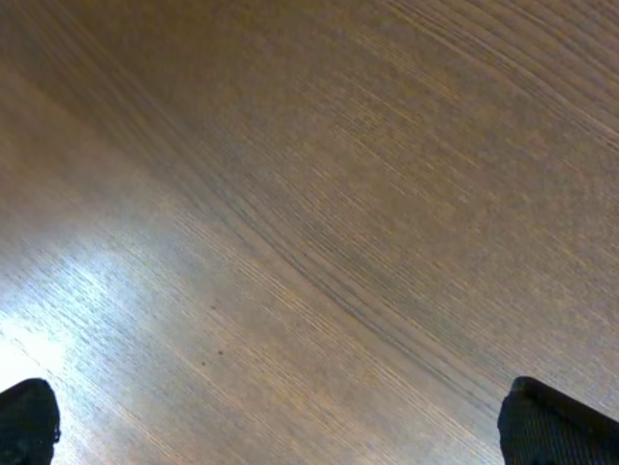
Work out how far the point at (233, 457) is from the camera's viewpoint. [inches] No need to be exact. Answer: ~13 in.
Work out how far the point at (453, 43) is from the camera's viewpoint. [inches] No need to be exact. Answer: ~11 in.
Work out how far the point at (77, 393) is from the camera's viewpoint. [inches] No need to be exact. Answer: ~14 in.
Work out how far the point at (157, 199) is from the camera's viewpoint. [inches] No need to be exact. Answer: ~13 in.
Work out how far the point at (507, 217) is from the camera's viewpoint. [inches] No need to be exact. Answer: ~11 in.
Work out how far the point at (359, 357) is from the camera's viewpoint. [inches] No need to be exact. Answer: ~12 in.
